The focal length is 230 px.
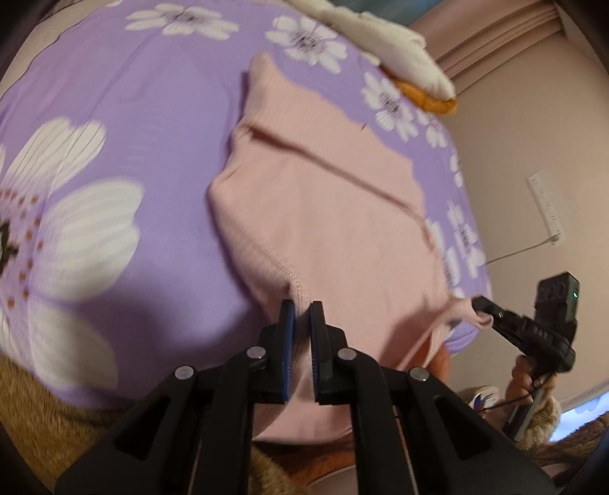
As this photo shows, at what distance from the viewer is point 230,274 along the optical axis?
150 millimetres

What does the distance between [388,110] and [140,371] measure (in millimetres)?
705

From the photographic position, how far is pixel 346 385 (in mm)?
67

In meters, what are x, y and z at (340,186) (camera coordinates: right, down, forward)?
(0.041, -0.071, 0.259)

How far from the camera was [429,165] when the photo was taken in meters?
0.588

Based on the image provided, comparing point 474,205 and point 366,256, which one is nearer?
point 366,256

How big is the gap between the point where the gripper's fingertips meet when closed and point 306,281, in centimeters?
5.2

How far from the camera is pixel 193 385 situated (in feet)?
0.198

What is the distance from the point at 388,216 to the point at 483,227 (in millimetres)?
1164

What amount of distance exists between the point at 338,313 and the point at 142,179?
18.5 cm

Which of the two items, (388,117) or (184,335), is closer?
(184,335)

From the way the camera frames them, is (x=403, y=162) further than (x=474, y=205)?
No

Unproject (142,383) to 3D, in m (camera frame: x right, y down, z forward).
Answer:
(-0.092, 0.076, 0.091)

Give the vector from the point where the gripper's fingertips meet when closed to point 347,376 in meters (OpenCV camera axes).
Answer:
(0.015, 0.009, -0.060)

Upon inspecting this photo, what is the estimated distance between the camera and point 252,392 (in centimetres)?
6.3

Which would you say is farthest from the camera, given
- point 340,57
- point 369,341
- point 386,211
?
point 340,57

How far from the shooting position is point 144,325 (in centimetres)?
10.5

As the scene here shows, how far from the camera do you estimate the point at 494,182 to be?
100.0cm

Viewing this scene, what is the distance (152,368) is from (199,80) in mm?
284

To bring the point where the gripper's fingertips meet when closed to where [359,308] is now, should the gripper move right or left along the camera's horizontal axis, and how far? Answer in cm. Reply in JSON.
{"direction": "right", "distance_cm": 5.1}

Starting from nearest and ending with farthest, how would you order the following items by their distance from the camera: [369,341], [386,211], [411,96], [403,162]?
1. [369,341]
2. [386,211]
3. [403,162]
4. [411,96]

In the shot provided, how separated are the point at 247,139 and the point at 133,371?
0.671ft

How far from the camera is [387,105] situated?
21.16 inches

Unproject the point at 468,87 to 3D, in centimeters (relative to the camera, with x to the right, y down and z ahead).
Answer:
(123.8, -121.3, 111.2)

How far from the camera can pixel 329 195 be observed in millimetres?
239

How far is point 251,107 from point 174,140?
8.8cm

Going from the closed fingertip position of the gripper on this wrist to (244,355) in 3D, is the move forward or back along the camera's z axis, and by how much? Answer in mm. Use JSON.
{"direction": "back", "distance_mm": 56}
